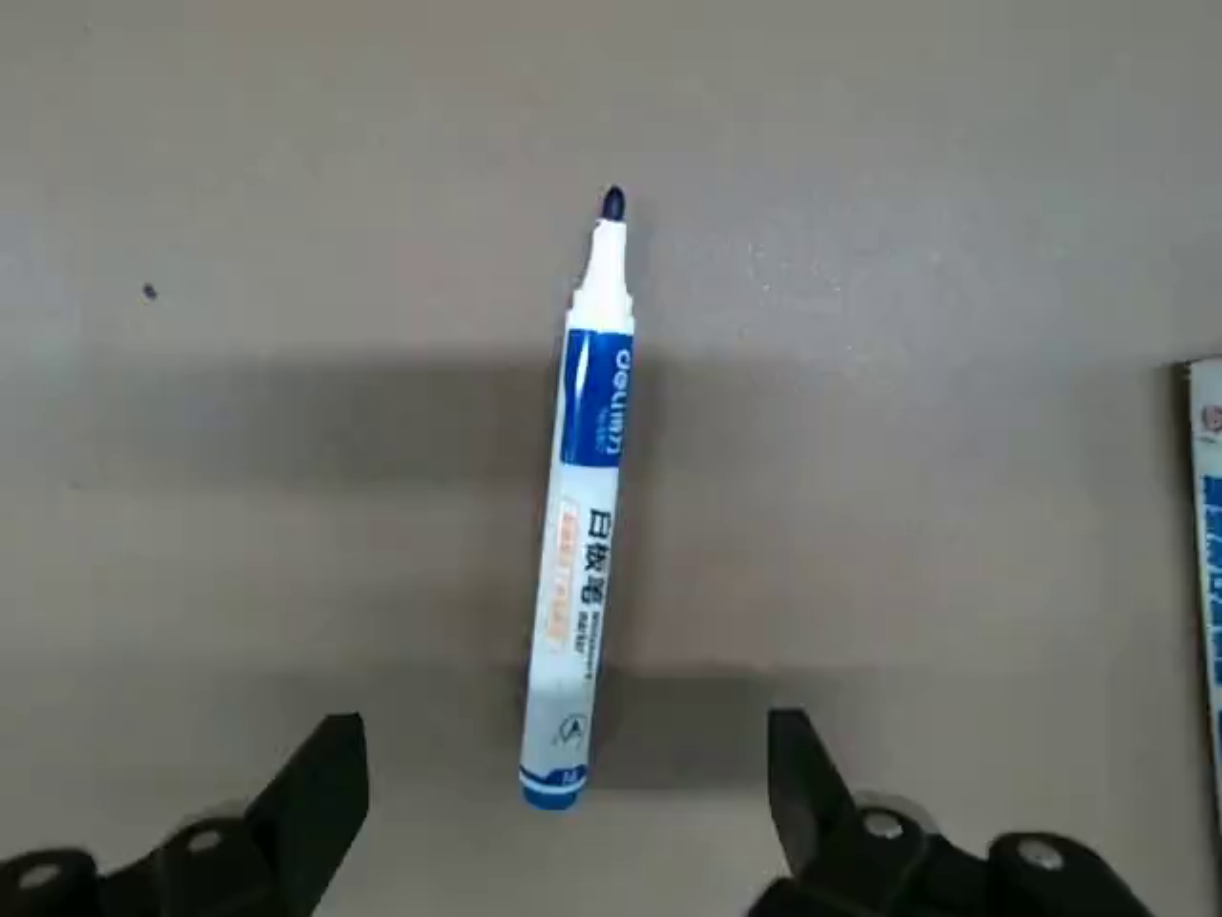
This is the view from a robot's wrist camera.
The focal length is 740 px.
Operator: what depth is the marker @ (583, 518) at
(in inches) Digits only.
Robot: 6.2
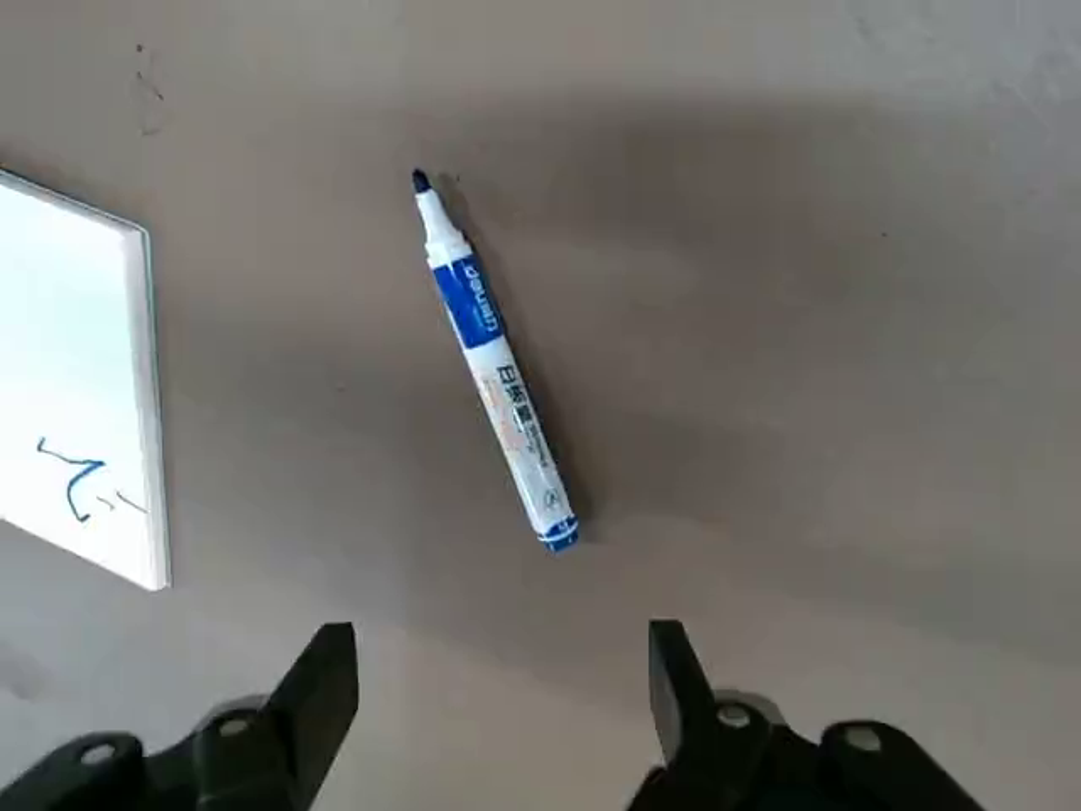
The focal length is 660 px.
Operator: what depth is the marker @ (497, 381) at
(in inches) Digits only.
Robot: 8.4
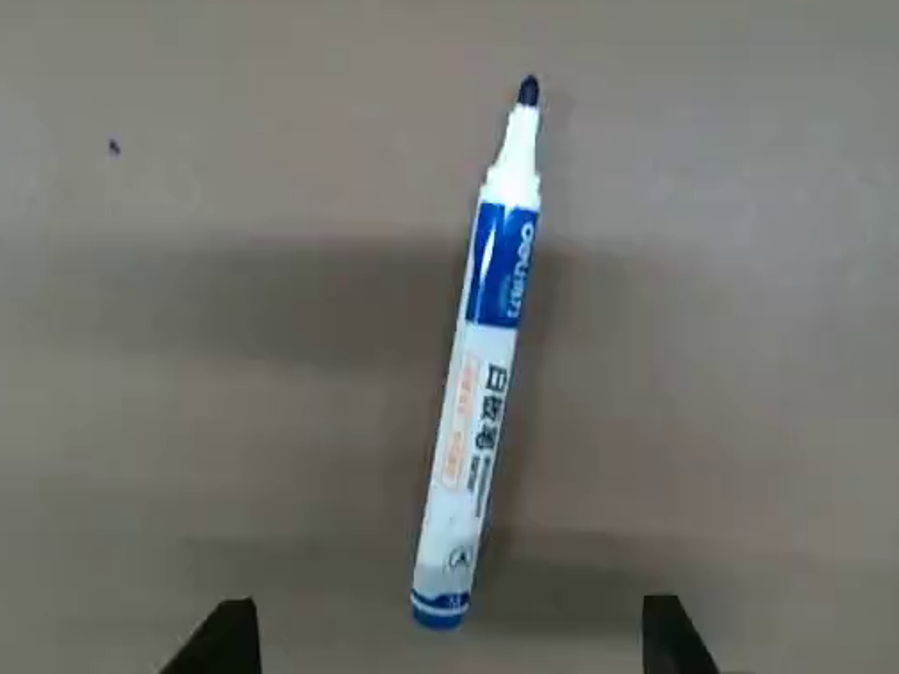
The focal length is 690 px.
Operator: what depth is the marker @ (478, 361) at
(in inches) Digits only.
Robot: 6.5
